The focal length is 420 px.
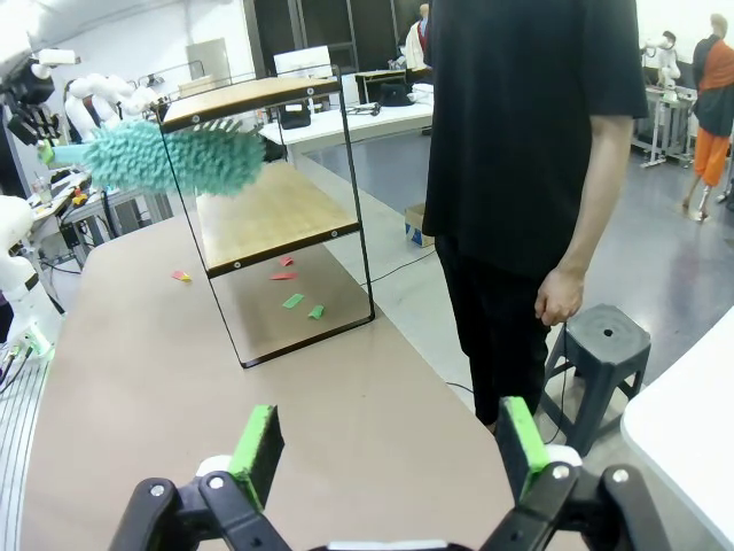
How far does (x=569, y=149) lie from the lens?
1.728ft

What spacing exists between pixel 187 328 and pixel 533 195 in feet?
1.968

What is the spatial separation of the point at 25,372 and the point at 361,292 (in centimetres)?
92.5

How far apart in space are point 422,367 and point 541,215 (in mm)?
299

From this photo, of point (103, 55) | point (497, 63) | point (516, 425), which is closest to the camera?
point (516, 425)

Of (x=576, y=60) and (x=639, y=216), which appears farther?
(x=639, y=216)

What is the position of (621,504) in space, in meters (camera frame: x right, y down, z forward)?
(0.059, 0.050, 0.073)

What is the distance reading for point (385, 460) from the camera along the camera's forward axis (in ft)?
1.352

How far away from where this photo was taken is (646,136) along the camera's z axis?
12.383 feet

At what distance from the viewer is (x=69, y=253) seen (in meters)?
2.073

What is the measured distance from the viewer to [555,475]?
89 millimetres

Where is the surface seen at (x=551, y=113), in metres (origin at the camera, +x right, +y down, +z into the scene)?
(0.257, -0.243, 0.506)

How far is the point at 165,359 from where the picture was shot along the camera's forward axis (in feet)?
1.947

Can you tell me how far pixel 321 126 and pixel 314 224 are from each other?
1.655 metres

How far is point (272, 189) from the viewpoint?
0.688 metres

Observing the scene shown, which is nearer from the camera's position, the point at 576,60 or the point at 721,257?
the point at 576,60

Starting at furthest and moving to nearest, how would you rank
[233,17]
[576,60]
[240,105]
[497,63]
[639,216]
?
[233,17] → [639,216] → [497,63] → [576,60] → [240,105]

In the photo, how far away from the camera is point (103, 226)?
2115 millimetres

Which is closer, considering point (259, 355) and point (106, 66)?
point (259, 355)

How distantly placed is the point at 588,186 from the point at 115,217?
245.2 centimetres

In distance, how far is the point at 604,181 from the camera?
20.17 inches

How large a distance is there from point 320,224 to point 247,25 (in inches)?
271.56

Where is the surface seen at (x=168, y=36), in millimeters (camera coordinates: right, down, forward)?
(-3073, -3854, 5024)
